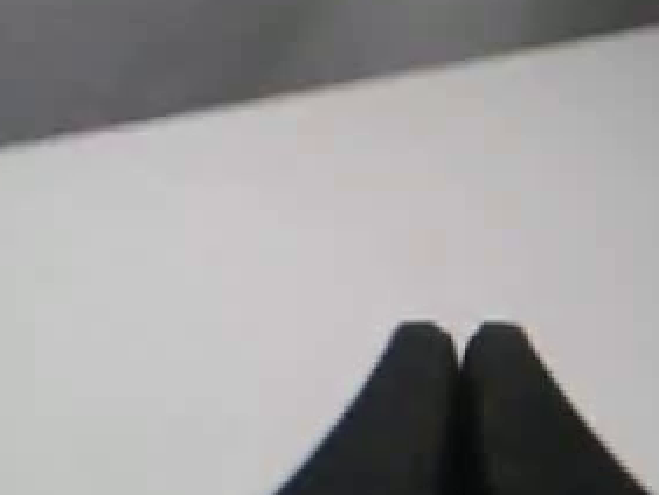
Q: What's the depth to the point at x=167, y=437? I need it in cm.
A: Approx. 45.3 cm
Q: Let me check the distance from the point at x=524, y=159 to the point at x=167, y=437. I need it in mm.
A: Approx. 232 mm
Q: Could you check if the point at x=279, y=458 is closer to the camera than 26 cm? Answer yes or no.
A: No
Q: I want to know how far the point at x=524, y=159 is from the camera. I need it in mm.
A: Approx. 576 mm
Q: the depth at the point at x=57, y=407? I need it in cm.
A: Approx. 48.3 cm
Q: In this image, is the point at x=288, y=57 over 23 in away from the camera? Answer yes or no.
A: Yes
